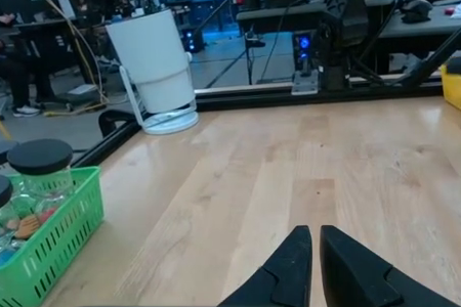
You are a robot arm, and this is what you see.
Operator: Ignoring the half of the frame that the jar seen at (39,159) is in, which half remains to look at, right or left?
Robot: Right
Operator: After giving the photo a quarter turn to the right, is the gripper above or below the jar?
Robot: Below
